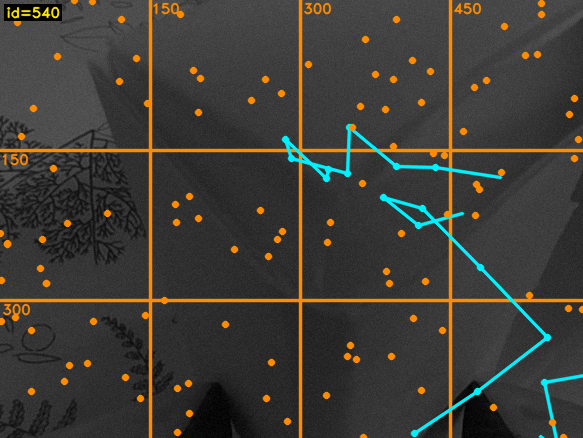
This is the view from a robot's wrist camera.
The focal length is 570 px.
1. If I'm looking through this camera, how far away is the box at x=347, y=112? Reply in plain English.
It's roughly 0.056 meters from the lens.
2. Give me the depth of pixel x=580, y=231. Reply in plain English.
Roughly 0.178 meters.
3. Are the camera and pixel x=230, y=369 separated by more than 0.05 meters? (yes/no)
yes
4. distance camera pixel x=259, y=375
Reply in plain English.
I'd say 0.071 meters.
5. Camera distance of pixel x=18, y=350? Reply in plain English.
Roughly 0.145 meters from the viewpoint.
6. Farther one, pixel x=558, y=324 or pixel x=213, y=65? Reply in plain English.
Pixel x=558, y=324 is further.
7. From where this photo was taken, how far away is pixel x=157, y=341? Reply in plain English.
Somewhere near 0.149 meters.
